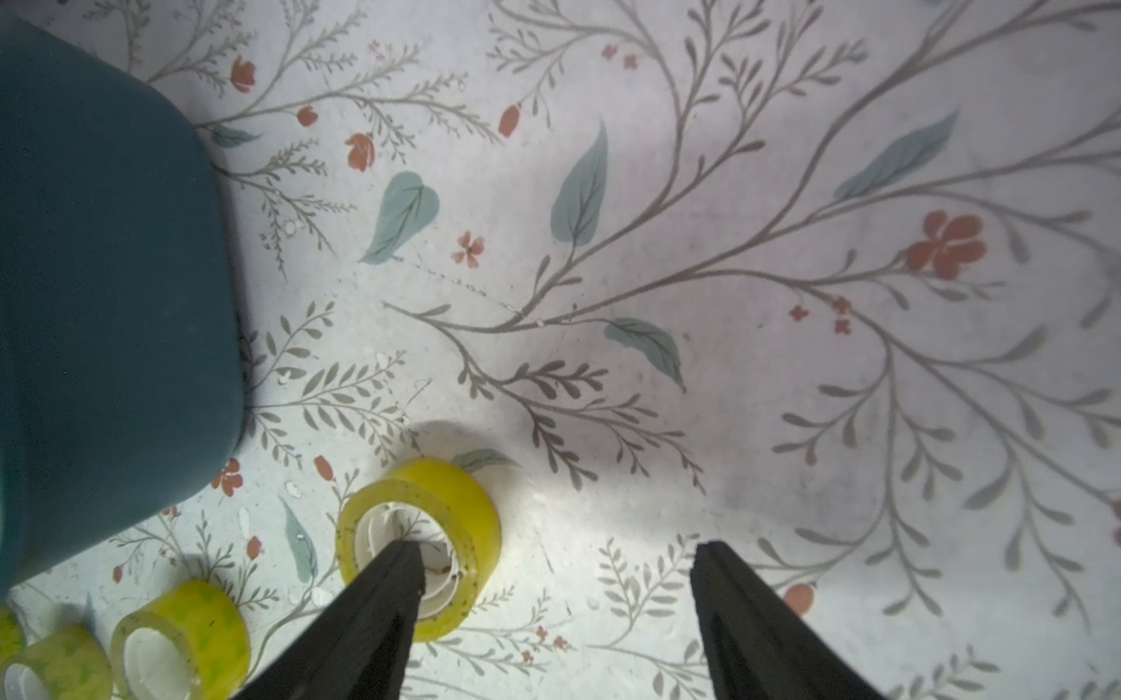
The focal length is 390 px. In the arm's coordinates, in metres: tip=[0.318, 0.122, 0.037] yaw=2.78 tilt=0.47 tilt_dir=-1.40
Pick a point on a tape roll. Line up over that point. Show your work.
Tape roll: pixel (438, 486)
Going straight down, the gripper lands at: (580, 510)
Offset right in the picture ≈ -0.043 m
Offset up in the picture ≈ 0.007 m
Picture right, in the arm's axes = (cos(yaw), sin(yaw)) = (cos(2.78), sin(2.78)) = (-0.935, 0.354)
Picture up, in the arm's axes = (-sin(yaw), cos(yaw)) = (-0.354, -0.935)
Move = offset right × picture right + offset up × picture up = -0.043 × (-0.935, 0.354) + 0.007 × (-0.354, -0.935) = (0.038, -0.022) m
Goal = tip + move = (0.318, 0.122) + (0.038, -0.022) = (0.356, 0.100) m
Distance to move = √(0.038² + (-0.022)²) = 0.044 m
Lined up to begin with (within 0.02 m)? 0.044 ≥ 0.02, so no
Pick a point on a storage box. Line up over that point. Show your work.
Storage box: pixel (110, 273)
Going straight down, the gripper lands at: (580, 510)
Offset right in the picture ≈ -0.120 m
Offset up in the picture ≈ 0.066 m
Picture right, in the arm's axes = (cos(yaw), sin(yaw)) = (cos(2.78), sin(2.78)) = (-0.935, 0.354)
Picture up, in the arm's axes = (-sin(yaw), cos(yaw)) = (-0.354, -0.935)
Move = offset right × picture right + offset up × picture up = -0.120 × (-0.935, 0.354) + 0.066 × (-0.354, -0.935) = (0.089, -0.104) m
Goal = tip + move = (0.318, 0.122) + (0.089, -0.104) = (0.407, 0.018) m
Distance to move = √(0.089² + (-0.104)²) = 0.137 m
Lined up to begin with (within 0.02 m)? 0.137 ≥ 0.02, so no
